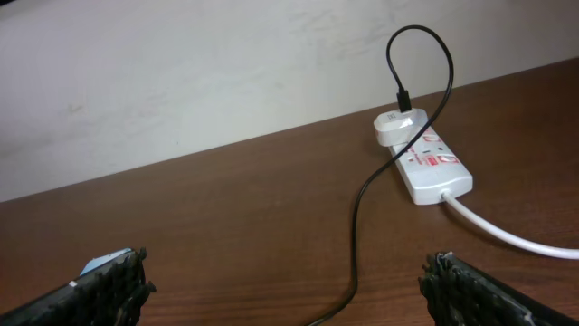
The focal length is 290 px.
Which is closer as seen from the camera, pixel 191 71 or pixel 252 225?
pixel 252 225

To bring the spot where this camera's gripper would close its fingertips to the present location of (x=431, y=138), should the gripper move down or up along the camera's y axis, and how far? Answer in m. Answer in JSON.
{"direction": "up", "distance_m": 0.068}

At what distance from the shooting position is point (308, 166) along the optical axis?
19.04 inches

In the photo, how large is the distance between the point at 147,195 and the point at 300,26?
1.404 ft

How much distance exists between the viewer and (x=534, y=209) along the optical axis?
286mm

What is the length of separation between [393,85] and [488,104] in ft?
0.545

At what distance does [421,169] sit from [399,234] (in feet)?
0.285

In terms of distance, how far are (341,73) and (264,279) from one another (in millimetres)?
412

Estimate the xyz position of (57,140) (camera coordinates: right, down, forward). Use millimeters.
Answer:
(-541, -50, 685)

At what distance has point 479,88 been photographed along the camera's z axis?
538mm

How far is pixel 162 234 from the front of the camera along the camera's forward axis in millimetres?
439

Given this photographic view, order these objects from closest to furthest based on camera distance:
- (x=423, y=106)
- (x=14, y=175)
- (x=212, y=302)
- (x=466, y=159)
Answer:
(x=212, y=302), (x=466, y=159), (x=423, y=106), (x=14, y=175)

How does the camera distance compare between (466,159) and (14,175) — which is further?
(14,175)

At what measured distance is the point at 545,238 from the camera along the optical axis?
0.843 feet

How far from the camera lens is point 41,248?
51.0 cm

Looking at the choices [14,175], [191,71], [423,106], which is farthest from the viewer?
[14,175]

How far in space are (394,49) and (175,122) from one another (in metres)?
0.473

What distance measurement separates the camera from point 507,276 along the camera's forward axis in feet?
0.785

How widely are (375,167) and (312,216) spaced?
0.126 metres

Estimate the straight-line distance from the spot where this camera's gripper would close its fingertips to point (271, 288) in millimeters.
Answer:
225

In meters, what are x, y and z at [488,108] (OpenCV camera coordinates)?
(0.325, -0.087, 0.471)

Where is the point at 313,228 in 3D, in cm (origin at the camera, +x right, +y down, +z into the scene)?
(3.2, 8.0, 35.5)

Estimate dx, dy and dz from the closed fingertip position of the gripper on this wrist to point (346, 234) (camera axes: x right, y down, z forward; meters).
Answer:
(0.067, 0.047, 0.236)

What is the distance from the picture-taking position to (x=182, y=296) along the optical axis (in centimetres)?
32.4

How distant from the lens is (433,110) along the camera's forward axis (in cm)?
51.6

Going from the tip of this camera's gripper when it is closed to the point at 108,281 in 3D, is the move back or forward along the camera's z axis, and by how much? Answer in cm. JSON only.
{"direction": "back", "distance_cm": 2.0}

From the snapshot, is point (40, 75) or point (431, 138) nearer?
point (431, 138)
